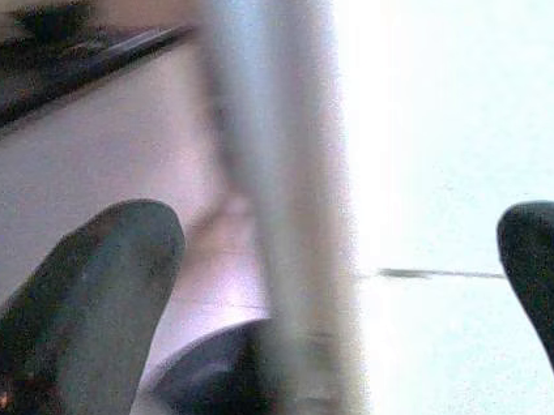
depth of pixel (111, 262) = 76 mm.
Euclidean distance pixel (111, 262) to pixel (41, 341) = 16 mm.
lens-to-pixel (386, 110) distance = 216 mm.
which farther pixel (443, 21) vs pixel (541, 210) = Pixel (443, 21).
